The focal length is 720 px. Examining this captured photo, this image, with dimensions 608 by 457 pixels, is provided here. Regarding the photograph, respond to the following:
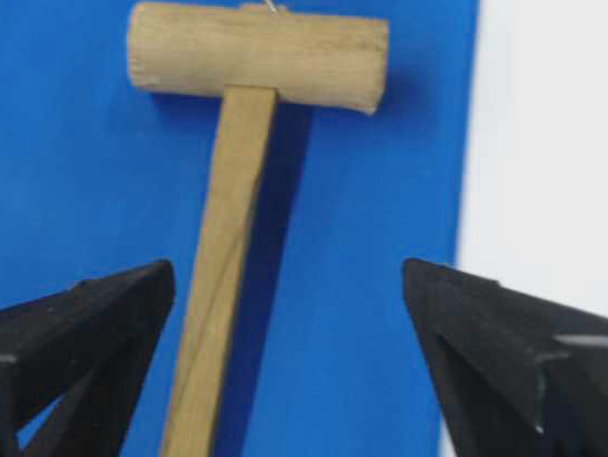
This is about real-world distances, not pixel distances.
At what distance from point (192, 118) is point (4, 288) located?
0.11m

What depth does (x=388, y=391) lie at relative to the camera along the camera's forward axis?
0.900 ft

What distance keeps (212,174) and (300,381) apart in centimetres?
9.3

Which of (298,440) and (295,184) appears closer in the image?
(298,440)

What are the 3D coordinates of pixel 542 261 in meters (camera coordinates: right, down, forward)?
(0.098, 0.013, 0.296)

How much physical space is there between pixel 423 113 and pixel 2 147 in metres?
0.20

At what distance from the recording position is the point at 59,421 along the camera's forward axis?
0.395 feet

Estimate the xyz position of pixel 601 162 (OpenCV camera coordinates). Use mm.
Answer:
(131, -29, 318)

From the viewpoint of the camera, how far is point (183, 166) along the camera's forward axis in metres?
0.33

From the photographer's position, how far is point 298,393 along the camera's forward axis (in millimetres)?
275

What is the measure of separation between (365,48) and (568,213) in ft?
0.36

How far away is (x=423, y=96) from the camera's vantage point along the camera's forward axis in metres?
0.34

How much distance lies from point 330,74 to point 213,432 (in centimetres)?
15.3

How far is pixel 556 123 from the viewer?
329 mm

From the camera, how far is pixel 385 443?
10.44 inches

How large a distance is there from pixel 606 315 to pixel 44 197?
24.5 centimetres

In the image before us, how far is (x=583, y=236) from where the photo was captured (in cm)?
30.0

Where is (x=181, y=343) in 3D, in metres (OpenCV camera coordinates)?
(-0.046, 0.043, 0.269)

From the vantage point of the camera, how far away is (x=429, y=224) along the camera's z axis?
12.18 inches

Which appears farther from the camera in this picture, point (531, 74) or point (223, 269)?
point (531, 74)
